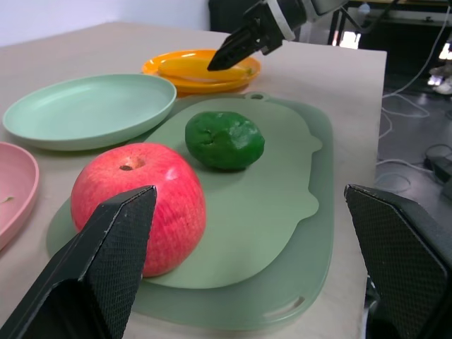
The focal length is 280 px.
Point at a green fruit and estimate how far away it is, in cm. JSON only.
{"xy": [224, 140], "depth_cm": 23.3}
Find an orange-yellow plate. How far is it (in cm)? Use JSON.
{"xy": [184, 85], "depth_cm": 39.3}
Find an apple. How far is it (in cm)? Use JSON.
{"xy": [132, 166], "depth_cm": 15.9}
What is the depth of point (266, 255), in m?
0.187
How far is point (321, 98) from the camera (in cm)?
40.5
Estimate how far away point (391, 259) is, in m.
0.075
